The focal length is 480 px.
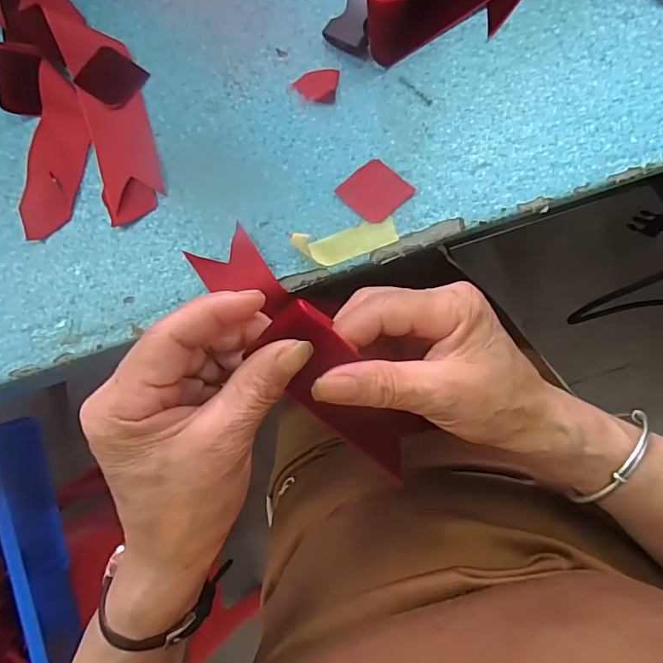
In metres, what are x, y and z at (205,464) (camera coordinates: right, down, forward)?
(-0.049, 0.053, 0.196)

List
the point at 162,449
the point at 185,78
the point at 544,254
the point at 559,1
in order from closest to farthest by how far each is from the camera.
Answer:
the point at 162,449, the point at 559,1, the point at 185,78, the point at 544,254

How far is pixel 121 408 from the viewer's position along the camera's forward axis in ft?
0.624

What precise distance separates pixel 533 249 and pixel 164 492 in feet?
2.922

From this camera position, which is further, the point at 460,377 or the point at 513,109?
the point at 513,109

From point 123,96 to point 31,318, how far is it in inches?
6.16

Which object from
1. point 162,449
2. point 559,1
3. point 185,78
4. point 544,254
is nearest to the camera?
point 162,449

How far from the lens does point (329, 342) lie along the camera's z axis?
0.218 metres

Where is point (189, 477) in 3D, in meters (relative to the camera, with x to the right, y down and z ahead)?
(-0.056, 0.058, 0.196)

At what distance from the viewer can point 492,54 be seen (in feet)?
0.916

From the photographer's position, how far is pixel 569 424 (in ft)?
0.744

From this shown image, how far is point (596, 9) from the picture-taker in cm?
27.0

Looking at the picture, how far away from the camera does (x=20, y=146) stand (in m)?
0.330

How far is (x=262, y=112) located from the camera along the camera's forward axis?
302mm

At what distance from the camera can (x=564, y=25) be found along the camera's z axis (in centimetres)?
27.2

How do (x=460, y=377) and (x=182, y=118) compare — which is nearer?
(x=460, y=377)

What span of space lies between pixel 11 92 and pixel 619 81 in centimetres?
38.1

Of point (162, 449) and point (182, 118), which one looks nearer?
point (162, 449)

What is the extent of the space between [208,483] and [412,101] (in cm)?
24.3

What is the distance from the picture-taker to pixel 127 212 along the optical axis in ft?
1.030

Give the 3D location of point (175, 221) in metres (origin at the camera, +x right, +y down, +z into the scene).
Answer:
(-0.098, -0.070, 0.310)

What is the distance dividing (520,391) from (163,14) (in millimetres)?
325

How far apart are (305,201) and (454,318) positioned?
0.131m
